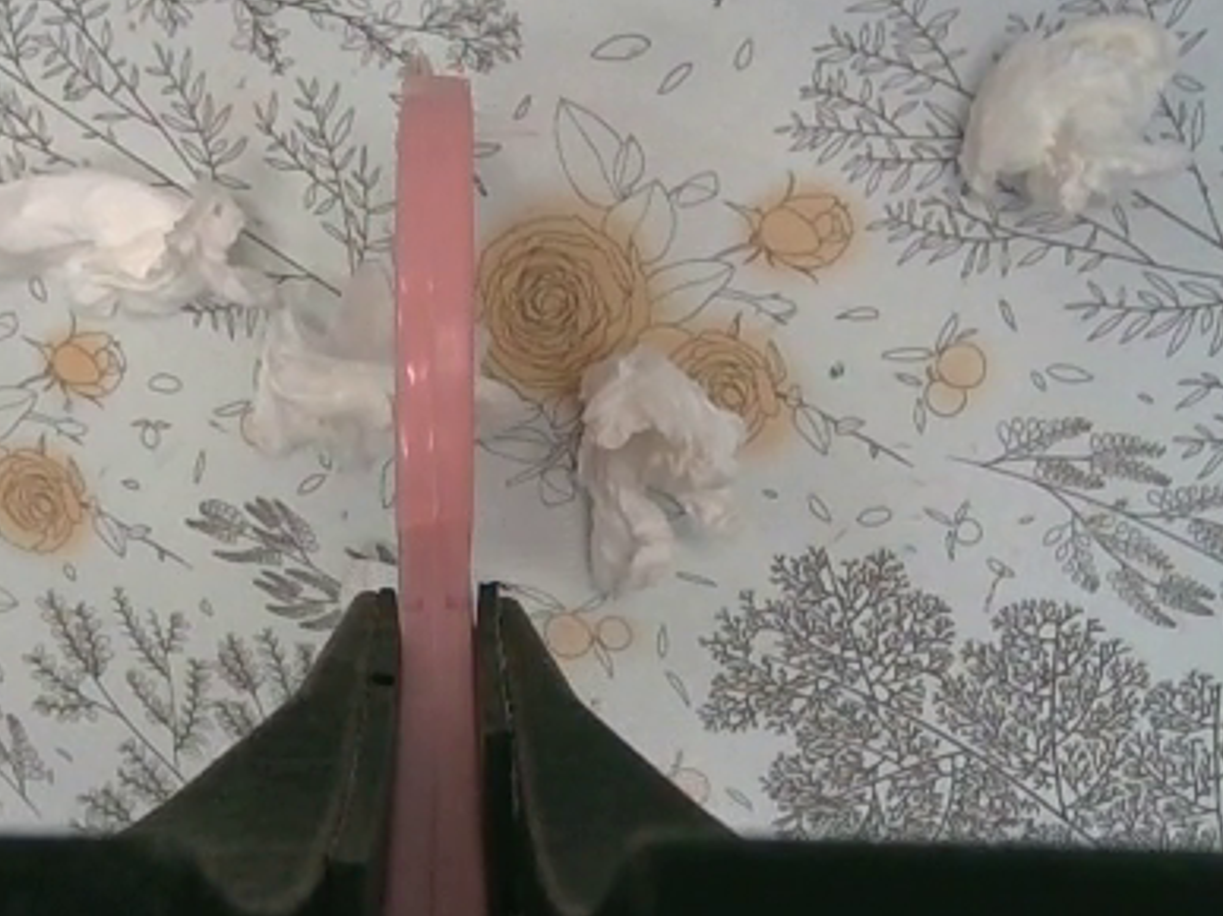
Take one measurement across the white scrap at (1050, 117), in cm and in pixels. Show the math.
Physical span: about 3.3 cm
Opposite edges: (968, 125), (1153, 109)
Apparent span = sqrt((1153 - 968)^2 + (125 - 109)^2) = 186 px
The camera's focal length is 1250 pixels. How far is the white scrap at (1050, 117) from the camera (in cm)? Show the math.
Depth = focal length * physical span / apparent span = 1250 * 3.3 / 186 = 22.2 cm
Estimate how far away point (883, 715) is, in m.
0.283
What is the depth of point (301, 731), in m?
0.098
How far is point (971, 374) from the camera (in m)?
0.266
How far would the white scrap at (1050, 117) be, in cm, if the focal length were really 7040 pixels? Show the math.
Depth = focal length * physical span / apparent span = 7040 * 3.3 / 186 = 124.9 cm
